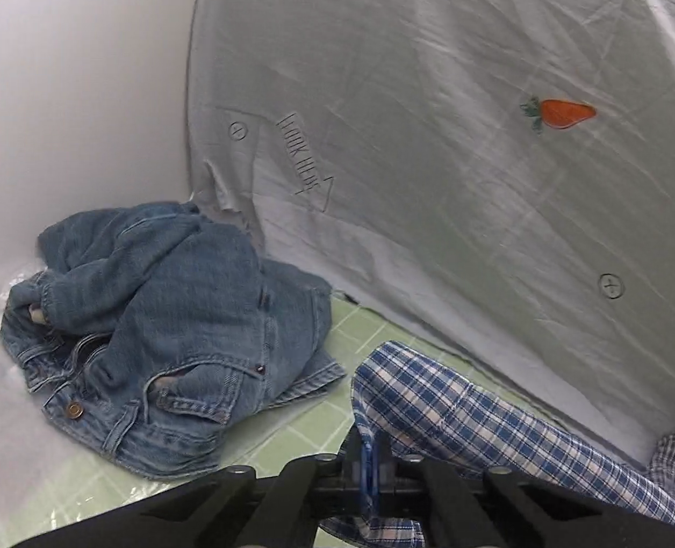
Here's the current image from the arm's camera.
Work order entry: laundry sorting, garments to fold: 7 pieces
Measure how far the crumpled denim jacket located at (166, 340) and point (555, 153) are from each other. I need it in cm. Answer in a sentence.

Point (555, 153) lies at a distance from the crumpled denim jacket located at (166, 340) of about 38.7 cm.

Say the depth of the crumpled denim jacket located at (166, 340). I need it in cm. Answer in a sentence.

From the viewpoint of this photo, the crumpled denim jacket located at (166, 340) is 31.0 cm away.

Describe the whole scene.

A crumpled piece of blue denim clothing lies on the left, near a pale wall and a hanging grey sheet. A dark gripper at the bottom holds a blue and white plaid cloth above a light green surface with a grid of pale lines. The grey sheet has a carrot picture, an arrow and some small circled crosses on it.

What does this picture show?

It shows a dark gripper holding plaid fabric next to crumpled denim clothing, with a wrinkled grey sheet behind them.

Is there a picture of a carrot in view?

Yes, there is.

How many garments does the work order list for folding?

7 pieces

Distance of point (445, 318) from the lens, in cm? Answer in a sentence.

The estimated depth of point (445, 318) from the camera is 46.1 cm.

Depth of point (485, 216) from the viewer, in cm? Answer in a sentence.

From the lens, point (485, 216) is about 39.7 cm away.

